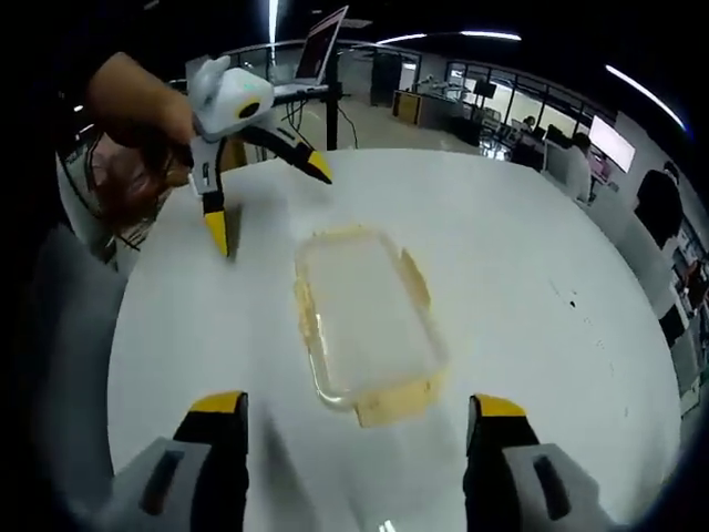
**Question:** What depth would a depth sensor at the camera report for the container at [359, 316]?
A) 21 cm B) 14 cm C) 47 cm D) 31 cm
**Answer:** A)

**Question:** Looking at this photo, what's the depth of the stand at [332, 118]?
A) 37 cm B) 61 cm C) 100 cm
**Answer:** B)

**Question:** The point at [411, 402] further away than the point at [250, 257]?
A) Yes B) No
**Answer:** B)

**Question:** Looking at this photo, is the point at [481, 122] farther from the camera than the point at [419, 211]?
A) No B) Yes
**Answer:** B)

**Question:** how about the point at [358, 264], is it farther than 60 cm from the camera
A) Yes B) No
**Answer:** B)

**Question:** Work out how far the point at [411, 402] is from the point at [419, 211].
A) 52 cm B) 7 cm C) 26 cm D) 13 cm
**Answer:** C)

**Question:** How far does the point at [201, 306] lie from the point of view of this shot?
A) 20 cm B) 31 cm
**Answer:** A)

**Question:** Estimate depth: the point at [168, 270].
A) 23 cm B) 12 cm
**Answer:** A)

